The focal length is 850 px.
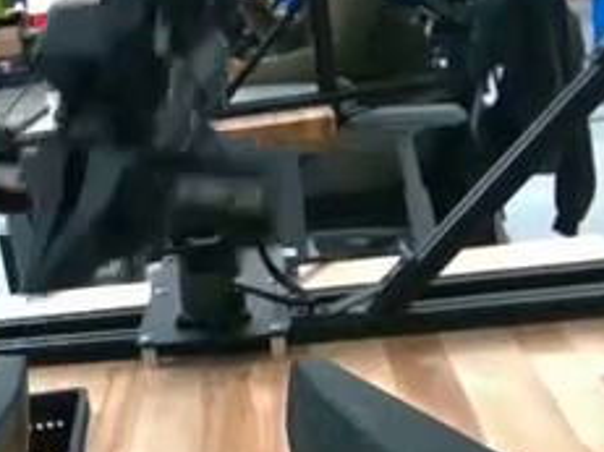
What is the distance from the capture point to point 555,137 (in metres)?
0.688

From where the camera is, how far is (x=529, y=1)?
71.00 inches

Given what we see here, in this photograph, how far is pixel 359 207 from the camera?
1.645 meters

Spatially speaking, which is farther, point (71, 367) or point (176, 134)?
point (71, 367)

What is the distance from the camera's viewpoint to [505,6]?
1.795 m

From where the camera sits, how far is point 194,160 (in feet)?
1.391

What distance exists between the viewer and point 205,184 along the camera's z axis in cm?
42.0

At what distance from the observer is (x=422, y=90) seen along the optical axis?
177.9cm

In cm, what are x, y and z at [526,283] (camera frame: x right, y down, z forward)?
(17.9, 4.8, 76.4)

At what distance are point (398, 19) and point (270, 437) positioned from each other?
1264 mm

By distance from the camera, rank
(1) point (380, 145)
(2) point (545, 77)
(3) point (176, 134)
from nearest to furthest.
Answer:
(3) point (176, 134)
(1) point (380, 145)
(2) point (545, 77)

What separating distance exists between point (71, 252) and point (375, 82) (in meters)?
1.380

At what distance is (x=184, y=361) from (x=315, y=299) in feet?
0.405

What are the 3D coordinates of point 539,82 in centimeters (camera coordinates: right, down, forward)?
(44.8, -28.0, 182.0)

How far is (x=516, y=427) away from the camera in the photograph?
1.923 ft

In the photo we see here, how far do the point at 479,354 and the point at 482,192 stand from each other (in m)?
0.125

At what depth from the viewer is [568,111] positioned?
0.683 meters

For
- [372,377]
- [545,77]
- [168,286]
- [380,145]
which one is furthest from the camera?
[545,77]

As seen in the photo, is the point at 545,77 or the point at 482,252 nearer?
the point at 482,252

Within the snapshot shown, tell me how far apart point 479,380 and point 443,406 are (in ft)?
0.143

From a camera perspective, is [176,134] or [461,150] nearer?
[176,134]

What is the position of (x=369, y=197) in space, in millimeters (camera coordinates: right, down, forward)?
(116, -52, 1643)

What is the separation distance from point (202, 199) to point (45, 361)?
1.212 feet
